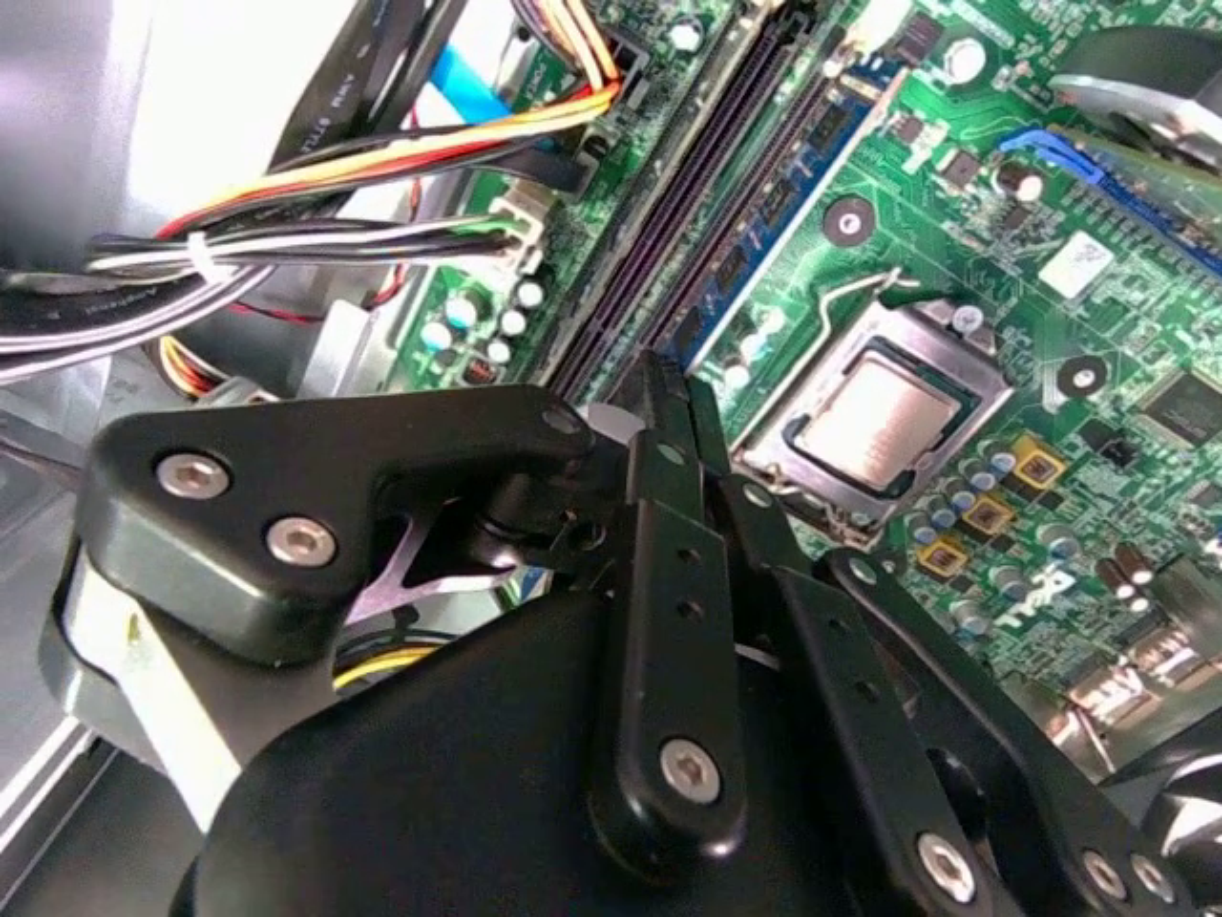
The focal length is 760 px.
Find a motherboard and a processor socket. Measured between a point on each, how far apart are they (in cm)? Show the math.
Motherboard: pixel (919, 228), depth ≈ 17.6 cm
Processor socket: pixel (881, 409), depth ≈ 19.5 cm
Difference across the image ≈ 4.1 cm
Depth difference = 19.5 - 17.6 = 1.9 cm
Straight-line distance = √(difference across the image² + depth difference²) = √(4.1² + 1.9²) = 4.5 cm
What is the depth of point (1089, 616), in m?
0.23
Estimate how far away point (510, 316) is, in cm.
18.4
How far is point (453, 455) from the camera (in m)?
0.10
